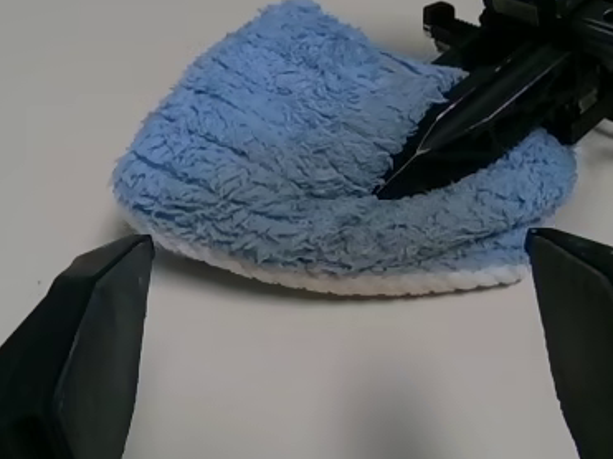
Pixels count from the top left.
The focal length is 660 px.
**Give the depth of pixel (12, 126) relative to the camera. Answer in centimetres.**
25.1 centimetres.

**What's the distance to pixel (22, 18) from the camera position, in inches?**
About 11.9 inches from the camera.

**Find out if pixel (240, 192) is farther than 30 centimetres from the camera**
No.

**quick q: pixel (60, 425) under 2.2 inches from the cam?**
No.

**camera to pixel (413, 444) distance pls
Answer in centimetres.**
About 17.8 centimetres from the camera.

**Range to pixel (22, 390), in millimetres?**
Pixel (22, 390) sits about 80 millimetres away.

